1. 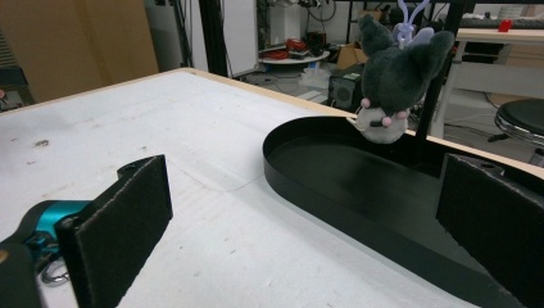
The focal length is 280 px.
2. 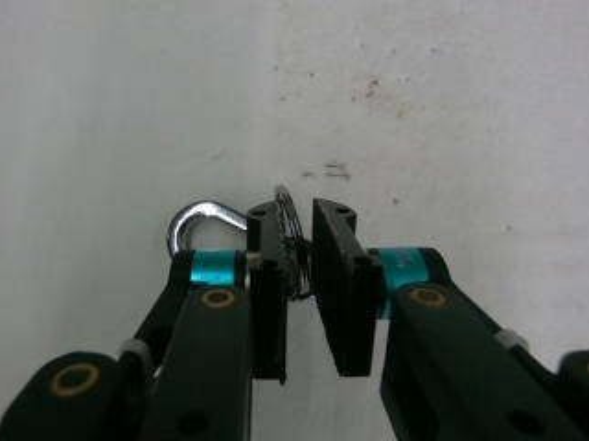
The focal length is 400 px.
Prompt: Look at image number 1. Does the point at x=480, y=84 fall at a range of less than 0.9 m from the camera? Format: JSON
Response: {"value": false}

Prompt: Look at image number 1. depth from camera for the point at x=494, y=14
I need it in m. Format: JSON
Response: {"value_m": 1.47}

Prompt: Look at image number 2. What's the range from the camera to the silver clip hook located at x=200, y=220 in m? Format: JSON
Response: {"value_m": 0.12}

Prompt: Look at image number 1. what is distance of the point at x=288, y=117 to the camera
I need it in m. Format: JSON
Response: {"value_m": 0.44}

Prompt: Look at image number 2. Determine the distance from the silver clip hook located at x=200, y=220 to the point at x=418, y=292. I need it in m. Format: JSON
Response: {"value_m": 0.07}

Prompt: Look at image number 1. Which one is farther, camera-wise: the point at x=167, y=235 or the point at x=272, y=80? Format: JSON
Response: {"value": "point at x=272, y=80"}

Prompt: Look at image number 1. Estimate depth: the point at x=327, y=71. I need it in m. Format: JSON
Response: {"value_m": 2.91}

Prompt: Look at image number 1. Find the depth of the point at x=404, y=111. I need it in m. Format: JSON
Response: {"value_m": 0.28}

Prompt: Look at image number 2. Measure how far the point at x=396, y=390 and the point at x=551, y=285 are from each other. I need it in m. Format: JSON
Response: {"value_m": 0.09}

